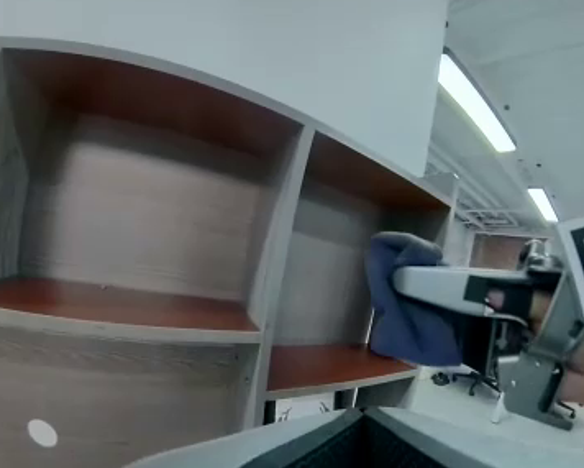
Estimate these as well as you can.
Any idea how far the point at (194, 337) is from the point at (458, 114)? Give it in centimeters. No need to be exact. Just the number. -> 292
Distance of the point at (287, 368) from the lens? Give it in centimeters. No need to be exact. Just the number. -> 29
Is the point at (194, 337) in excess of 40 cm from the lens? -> no
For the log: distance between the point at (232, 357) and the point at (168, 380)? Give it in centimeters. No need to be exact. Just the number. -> 10
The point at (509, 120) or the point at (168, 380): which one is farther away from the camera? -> point at (509, 120)
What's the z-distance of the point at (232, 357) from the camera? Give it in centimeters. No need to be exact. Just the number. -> 34
